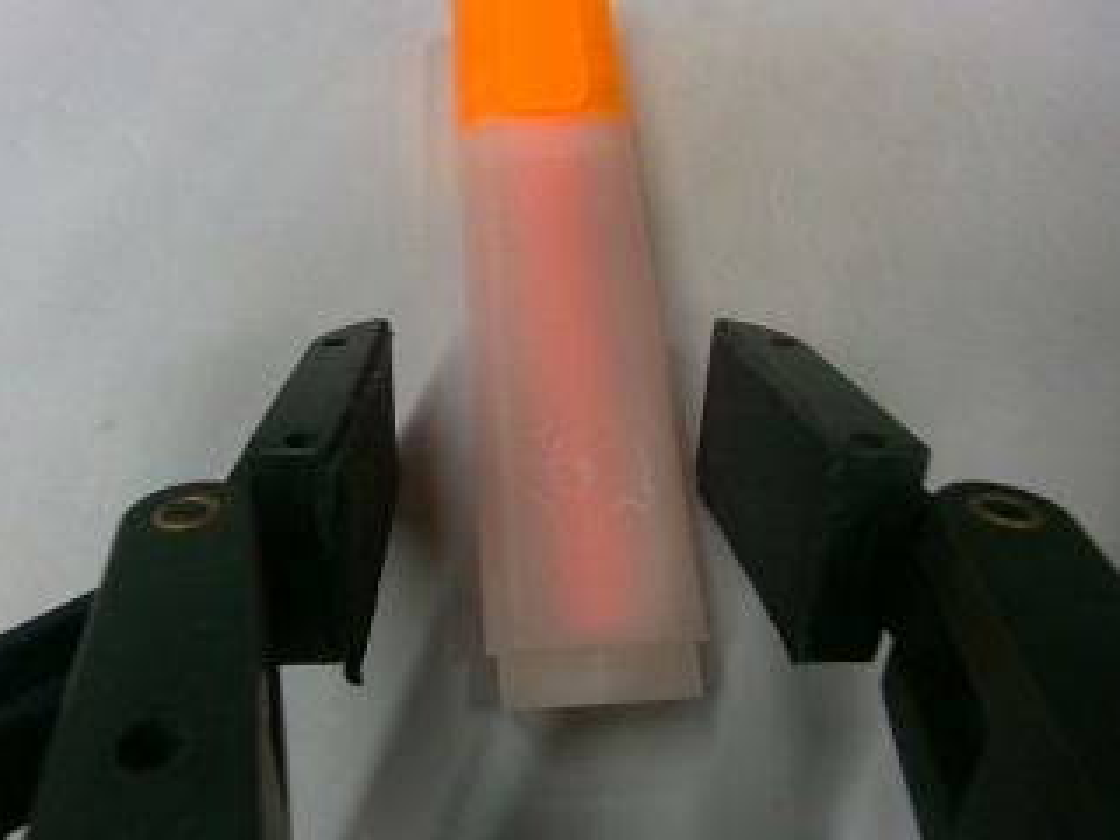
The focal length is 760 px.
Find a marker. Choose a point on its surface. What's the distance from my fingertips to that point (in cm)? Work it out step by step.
Where the fingertips would meet: pixel (567, 434), depth ≈ 11.2 cm
Marker: pixel (596, 621), depth ≈ 8.6 cm
Forward = object depth − fingertip depth = 8.6 − 11.2 = -2.6 cm
Right of the fingertips ≈ 0.1 cm
Down from the fingertips ≈ 2.1 cm
Straight-line distance = √(forward² + right² + down²) = √((-2.6)² + 0.1² + 2.1²) = 3.3 cm
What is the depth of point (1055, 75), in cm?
13.3
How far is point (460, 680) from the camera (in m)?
0.096
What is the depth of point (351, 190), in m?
0.123
